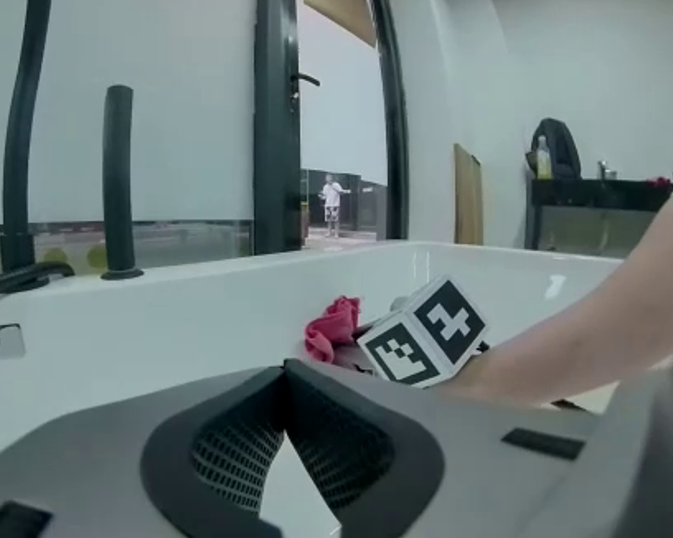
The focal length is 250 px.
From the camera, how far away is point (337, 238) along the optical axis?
1.128 meters

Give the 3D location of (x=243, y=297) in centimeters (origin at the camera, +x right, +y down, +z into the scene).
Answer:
(-10.1, 3.3, 25.9)

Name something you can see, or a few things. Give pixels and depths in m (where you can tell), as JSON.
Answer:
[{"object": "cloth", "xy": [330, 325], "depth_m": 0.319}, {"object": "tall curved spout", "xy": [33, 42]}]

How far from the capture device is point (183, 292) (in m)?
0.208

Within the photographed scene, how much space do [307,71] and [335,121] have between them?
0.797 ft

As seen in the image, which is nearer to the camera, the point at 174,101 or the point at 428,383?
the point at 428,383

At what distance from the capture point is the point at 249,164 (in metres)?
0.748

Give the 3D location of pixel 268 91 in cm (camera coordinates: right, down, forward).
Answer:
(-20.7, -60.1, 69.4)

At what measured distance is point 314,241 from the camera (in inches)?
40.07

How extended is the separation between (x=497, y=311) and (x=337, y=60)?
1183 mm

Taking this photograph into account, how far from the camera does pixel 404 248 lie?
0.525m

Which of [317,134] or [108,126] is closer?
[108,126]

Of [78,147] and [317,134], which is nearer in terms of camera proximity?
[78,147]

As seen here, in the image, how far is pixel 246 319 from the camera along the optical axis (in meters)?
0.264

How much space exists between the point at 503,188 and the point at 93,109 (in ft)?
6.912

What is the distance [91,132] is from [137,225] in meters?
0.287

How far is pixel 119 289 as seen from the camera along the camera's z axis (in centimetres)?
16.2

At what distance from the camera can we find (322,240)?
105.5 centimetres
